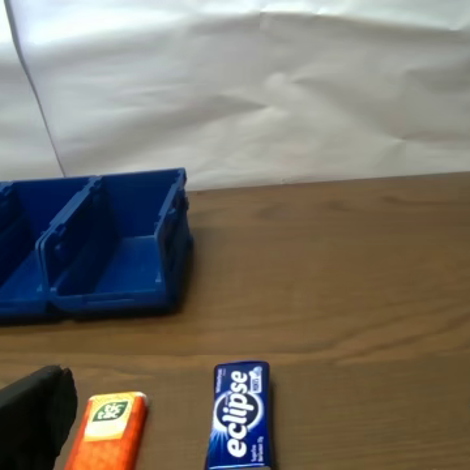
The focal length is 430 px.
Suppose another picture is butted against this photo's left edge. Is the orange box at x=105, y=451 nearer that shared border than the opposite edge? Format: JSON
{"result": "yes"}
For someone facing the lens head-on, which arm, left or right, would have to reach across their body to touch the orange box at x=105, y=451? Format: JSON
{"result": "left"}
